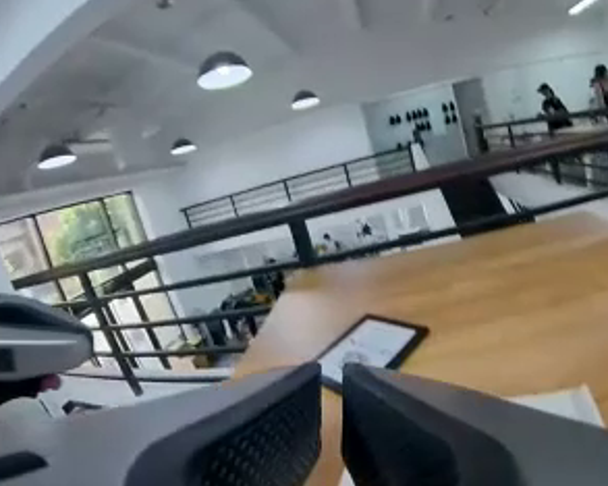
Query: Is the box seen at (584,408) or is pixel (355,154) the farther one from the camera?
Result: pixel (355,154)
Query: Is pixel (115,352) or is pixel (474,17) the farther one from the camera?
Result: pixel (474,17)
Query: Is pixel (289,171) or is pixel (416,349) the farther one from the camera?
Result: pixel (289,171)
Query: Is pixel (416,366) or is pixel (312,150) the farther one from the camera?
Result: pixel (312,150)
